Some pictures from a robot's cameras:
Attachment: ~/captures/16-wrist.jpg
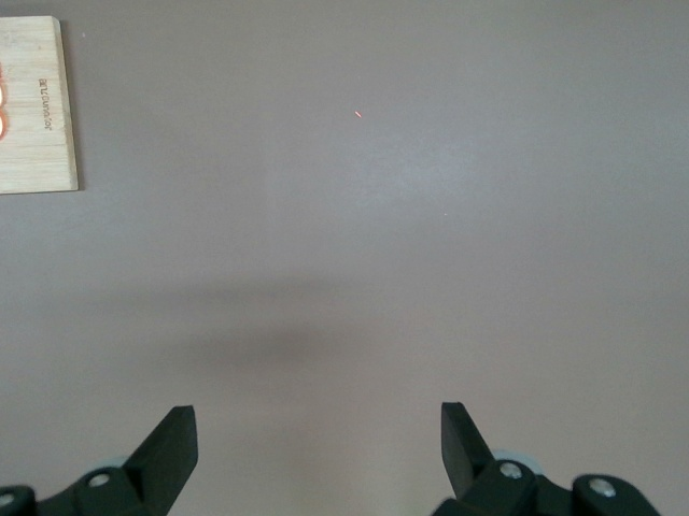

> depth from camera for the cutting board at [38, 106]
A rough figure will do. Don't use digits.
Fifty-eight centimetres.
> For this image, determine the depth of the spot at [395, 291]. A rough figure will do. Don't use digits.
Sixty-three centimetres.
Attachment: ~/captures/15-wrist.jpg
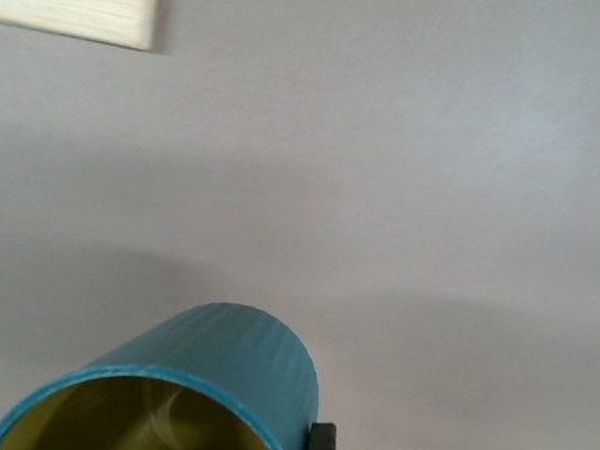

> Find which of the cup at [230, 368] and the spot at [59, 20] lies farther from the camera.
The spot at [59, 20].
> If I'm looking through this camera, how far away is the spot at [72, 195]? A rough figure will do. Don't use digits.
Thirty-four centimetres.
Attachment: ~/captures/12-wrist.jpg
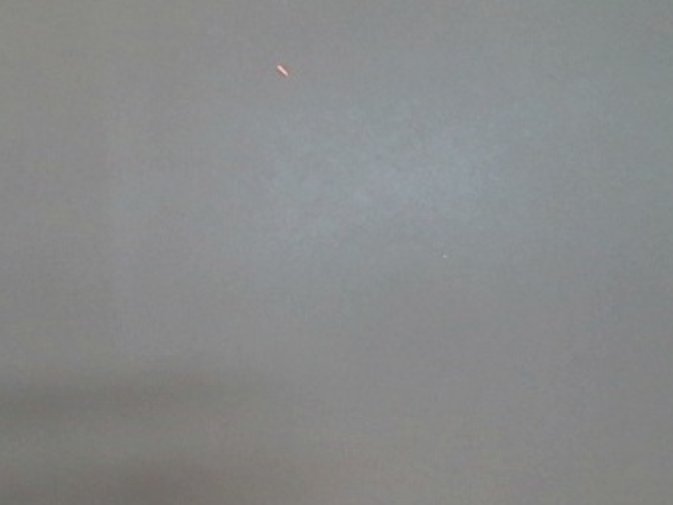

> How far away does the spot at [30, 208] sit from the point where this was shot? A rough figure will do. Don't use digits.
Sixty centimetres.
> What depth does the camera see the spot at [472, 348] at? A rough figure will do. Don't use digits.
Sixty-three centimetres.
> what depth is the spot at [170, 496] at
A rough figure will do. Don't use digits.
Sixty-one centimetres.
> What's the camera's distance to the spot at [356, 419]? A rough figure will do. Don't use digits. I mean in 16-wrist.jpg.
Sixty-five centimetres.
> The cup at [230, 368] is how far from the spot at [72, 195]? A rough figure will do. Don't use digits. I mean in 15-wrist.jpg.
Twenty-five centimetres.
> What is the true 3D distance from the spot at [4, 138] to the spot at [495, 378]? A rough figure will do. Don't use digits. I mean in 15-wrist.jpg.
Thirty-six centimetres.
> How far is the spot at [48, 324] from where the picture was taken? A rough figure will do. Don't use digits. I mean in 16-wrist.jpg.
Sixty-three centimetres.
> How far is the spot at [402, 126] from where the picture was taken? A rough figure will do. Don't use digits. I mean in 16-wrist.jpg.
Sixty centimetres.
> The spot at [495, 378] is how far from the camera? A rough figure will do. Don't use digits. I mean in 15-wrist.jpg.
Thirty-four centimetres.
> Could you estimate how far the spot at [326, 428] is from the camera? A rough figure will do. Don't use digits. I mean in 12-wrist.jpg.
Sixty-two centimetres.
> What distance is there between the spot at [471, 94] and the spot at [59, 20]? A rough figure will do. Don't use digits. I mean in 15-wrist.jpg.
Twenty-five centimetres.
